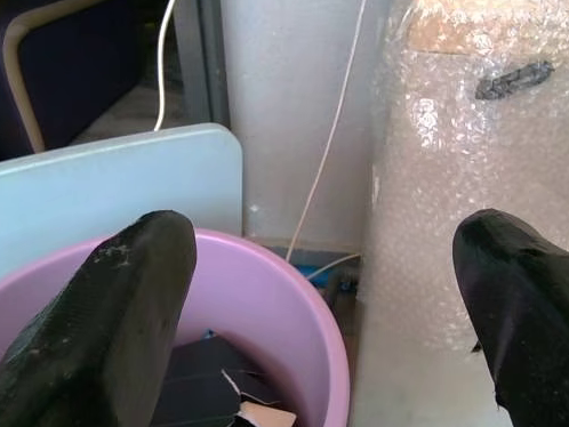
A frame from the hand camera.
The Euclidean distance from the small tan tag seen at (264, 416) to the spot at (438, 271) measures 7.7 in.
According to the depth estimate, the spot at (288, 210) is 41.9 in from the camera.
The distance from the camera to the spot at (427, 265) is 16.4 in.
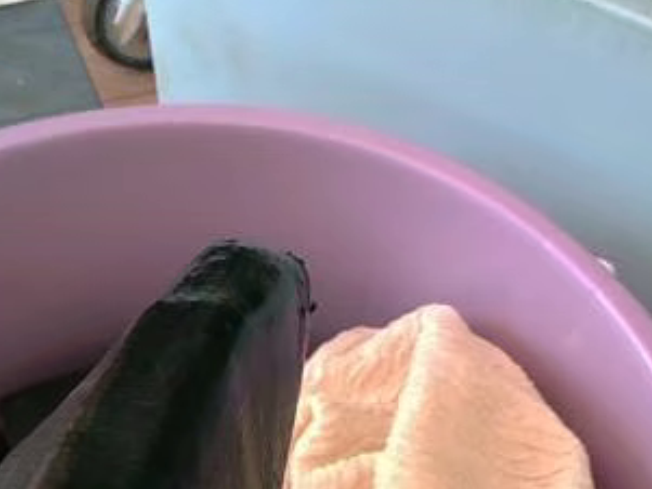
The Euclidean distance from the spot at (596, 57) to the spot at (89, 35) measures 37.2 in.
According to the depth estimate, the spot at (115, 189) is 13.0 in from the camera.
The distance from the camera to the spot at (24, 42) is 48.4 in.
